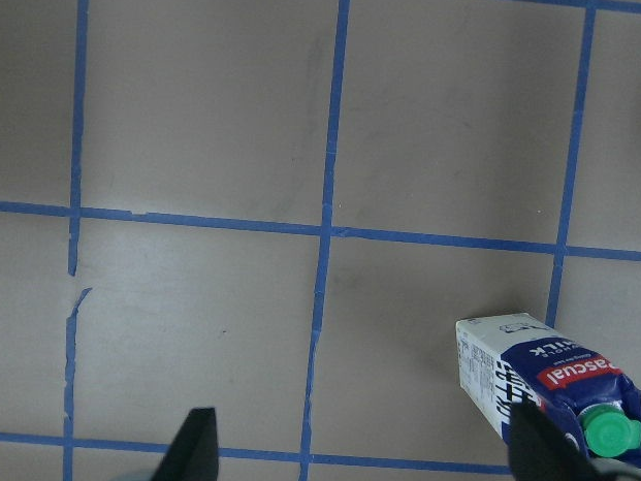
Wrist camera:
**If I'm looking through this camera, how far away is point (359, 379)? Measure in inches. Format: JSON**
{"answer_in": 19.4}

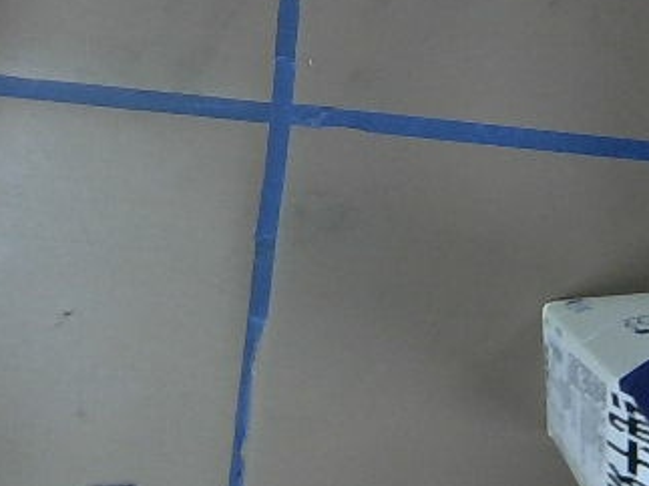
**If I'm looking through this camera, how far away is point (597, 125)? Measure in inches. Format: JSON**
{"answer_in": 17.6}

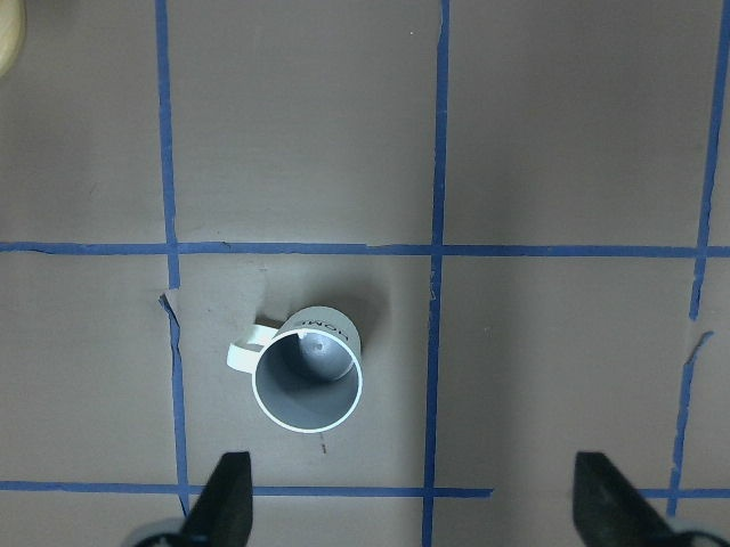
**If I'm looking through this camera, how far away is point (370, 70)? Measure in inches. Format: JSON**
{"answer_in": 18.0}

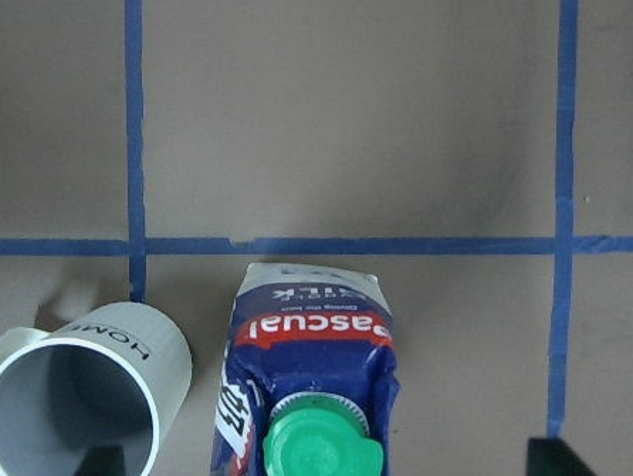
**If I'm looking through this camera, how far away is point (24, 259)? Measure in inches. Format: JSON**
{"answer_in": 15.0}

